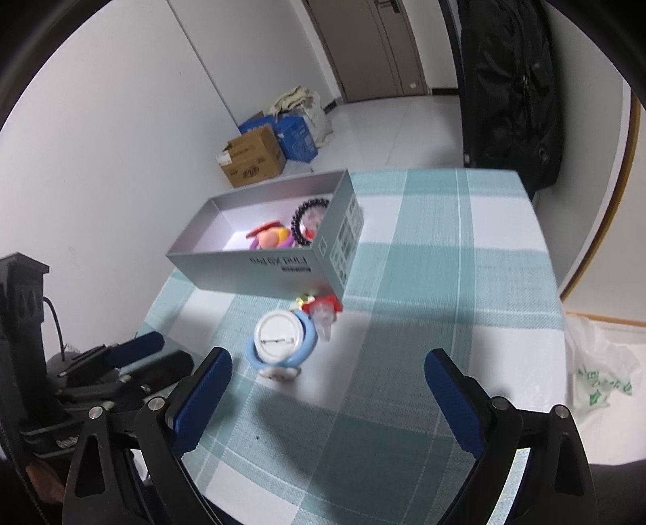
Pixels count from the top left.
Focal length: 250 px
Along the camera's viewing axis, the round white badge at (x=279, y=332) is 18.6 centimeters out.
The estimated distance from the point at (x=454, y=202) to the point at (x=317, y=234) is 15.5 centimeters.
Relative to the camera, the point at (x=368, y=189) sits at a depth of 27.9 centimeters.
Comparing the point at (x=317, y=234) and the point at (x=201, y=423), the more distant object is the point at (x=317, y=234).
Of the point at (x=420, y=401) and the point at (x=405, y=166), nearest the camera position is the point at (x=420, y=401).
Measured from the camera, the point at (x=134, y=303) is 78.7 centimeters away.
